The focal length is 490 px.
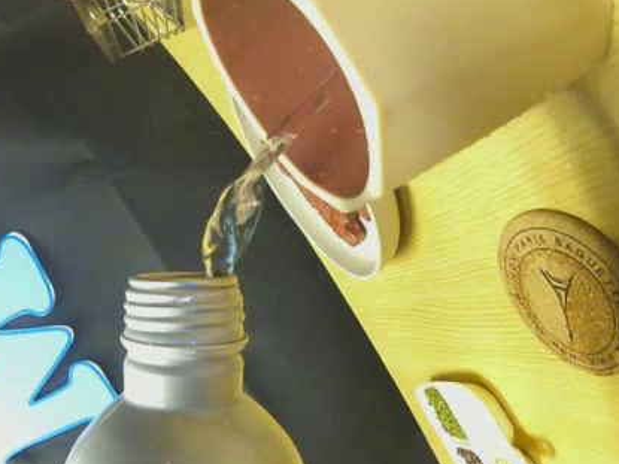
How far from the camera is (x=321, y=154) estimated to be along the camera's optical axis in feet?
0.458

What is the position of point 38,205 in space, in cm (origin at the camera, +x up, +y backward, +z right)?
(5.3, -61.6, -37.8)

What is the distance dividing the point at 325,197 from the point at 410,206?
0.208 m

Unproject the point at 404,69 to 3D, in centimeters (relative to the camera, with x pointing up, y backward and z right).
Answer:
(3.5, -8.7, 1.9)

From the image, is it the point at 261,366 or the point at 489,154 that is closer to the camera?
the point at 489,154

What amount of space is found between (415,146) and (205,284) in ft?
0.181

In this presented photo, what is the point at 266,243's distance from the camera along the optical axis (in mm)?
632

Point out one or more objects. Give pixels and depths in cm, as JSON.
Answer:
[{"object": "printed emblem", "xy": [573, 291], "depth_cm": 20.8}]

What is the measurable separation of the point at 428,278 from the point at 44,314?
0.513 metres

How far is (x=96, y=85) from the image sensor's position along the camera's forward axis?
65.9cm

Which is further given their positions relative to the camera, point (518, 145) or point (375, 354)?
point (375, 354)

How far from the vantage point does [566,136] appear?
16.9cm

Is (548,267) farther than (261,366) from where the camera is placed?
No

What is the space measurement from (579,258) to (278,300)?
0.462m

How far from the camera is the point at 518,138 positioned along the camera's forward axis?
7.76 inches

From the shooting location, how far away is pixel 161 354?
96mm

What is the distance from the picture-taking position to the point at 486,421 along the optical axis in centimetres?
33.7

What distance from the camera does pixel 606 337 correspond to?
0.642ft
